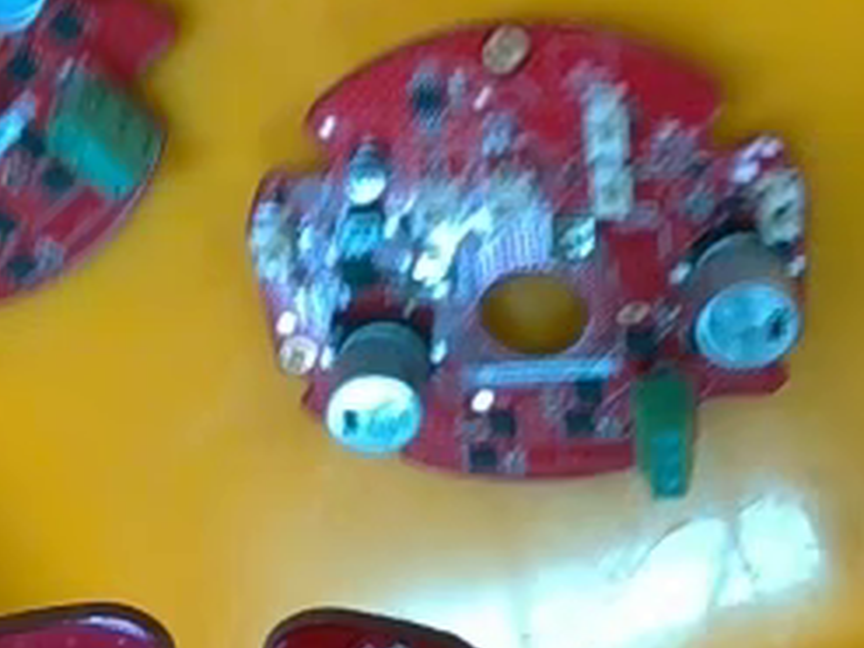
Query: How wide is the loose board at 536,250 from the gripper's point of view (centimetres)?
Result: 9.0 centimetres
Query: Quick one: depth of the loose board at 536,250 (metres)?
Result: 0.227 metres
